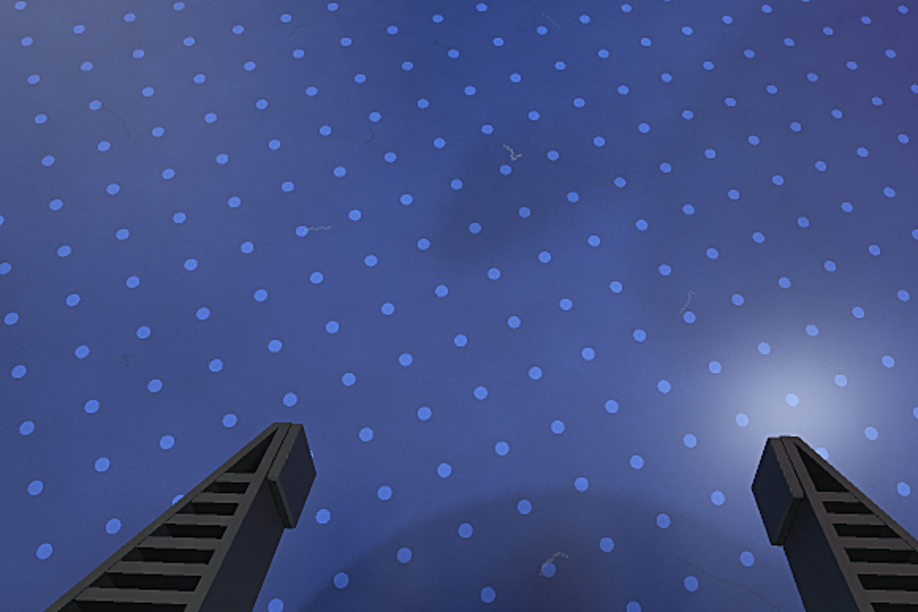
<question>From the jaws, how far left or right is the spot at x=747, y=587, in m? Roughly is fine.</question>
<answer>0.06 right</answer>
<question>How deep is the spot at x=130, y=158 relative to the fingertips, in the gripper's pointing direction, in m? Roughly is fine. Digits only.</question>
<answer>0.10</answer>
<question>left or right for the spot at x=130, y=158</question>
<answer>left</answer>
